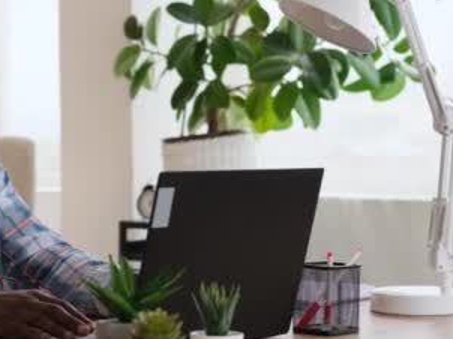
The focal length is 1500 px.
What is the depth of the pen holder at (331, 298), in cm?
213.9
